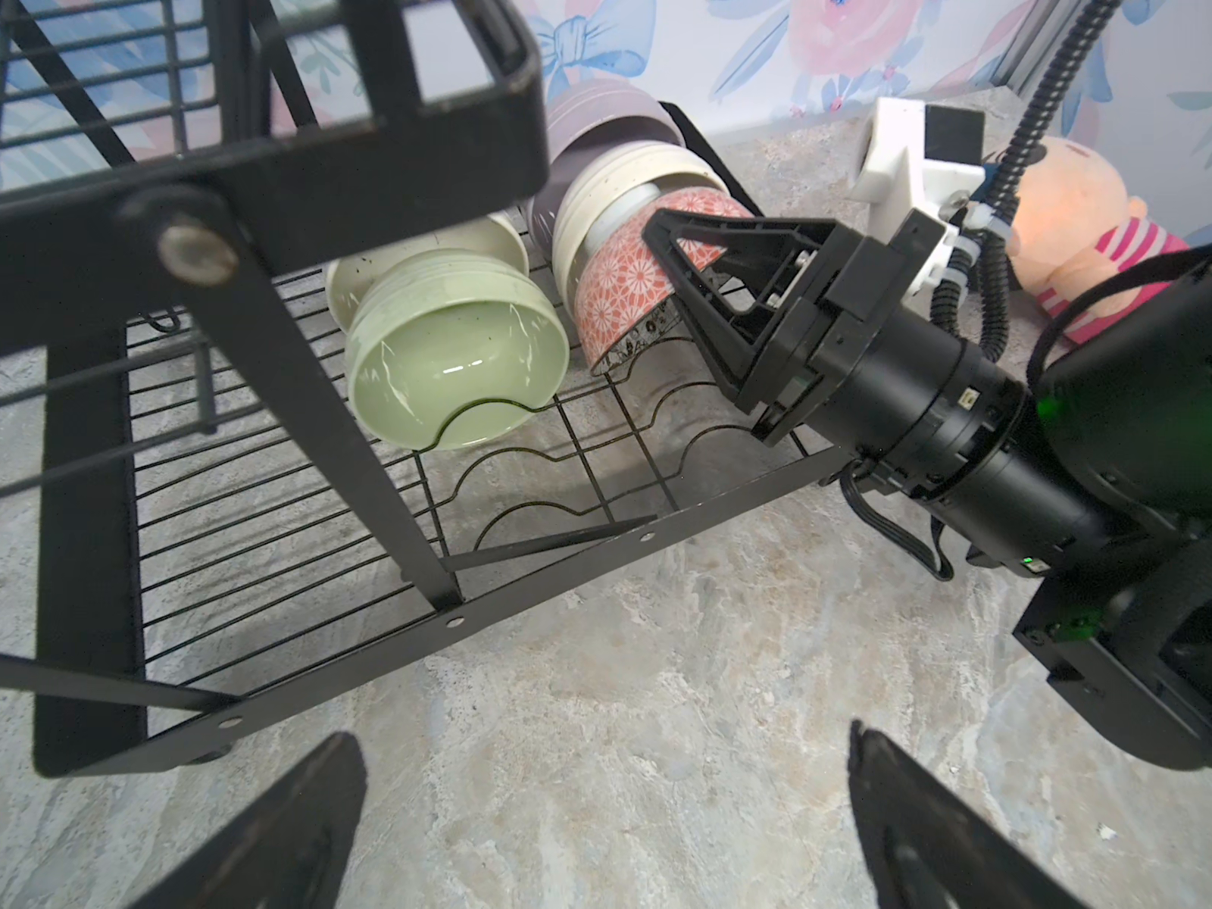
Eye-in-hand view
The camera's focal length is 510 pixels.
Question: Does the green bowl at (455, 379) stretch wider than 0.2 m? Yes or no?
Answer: No.

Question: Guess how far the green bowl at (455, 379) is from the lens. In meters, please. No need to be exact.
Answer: Approx. 0.30 m.

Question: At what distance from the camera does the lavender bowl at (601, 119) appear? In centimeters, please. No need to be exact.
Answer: Approx. 29 cm.

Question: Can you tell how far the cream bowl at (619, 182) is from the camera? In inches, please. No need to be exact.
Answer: Approx. 10 in.

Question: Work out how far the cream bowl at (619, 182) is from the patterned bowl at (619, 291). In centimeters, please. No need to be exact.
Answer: Approx. 6 cm.

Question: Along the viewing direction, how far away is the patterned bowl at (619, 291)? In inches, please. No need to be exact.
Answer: Approx. 9 in.

